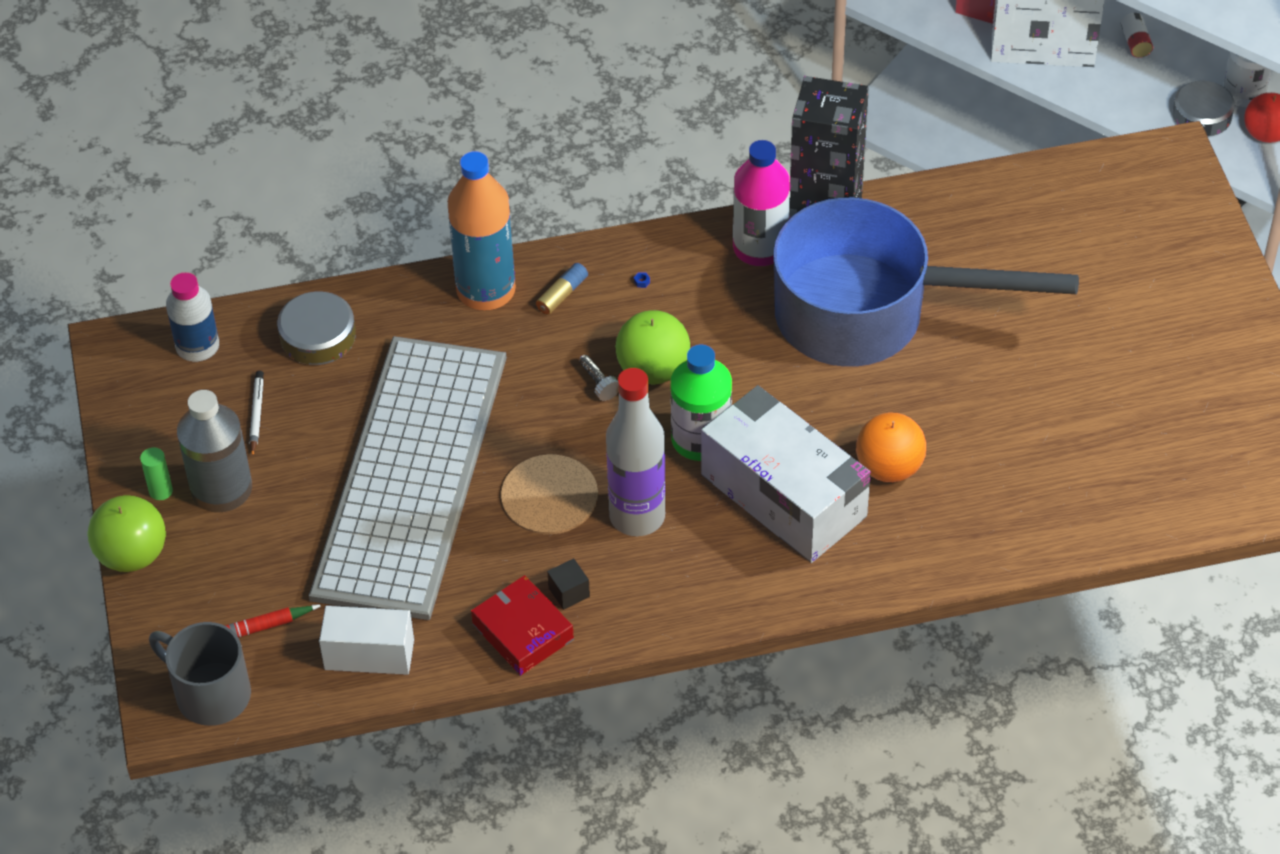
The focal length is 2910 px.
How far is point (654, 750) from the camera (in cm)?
387.4
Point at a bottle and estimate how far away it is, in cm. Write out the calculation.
Location: (214, 454)
Opposite edges: (182, 457), (243, 444)
Span in the image = sqrt((243 - 182)**2 + (457 - 444)**2) = 62 px
Real span ~ 6.6 cm
Depth = focal length * real span / span in the image = 2910 * 6.6 / 62 = 309.8 cm
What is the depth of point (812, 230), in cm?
329.5
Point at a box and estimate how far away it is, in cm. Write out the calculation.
Location: (827, 142)
Opposite edges: (824, 200), (831, 80)
Span in the image = sqrt((831 - 824)**2 + (200 - 80)**2) = 120 px
Real span ~ 14.0 cm
Depth = focal length * real span / span in the image = 2910 * 14.0 / 120 = 339.5 cm
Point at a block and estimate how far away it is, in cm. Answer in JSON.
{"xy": [568, 584], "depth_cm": 303.4}
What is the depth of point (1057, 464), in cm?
315.7
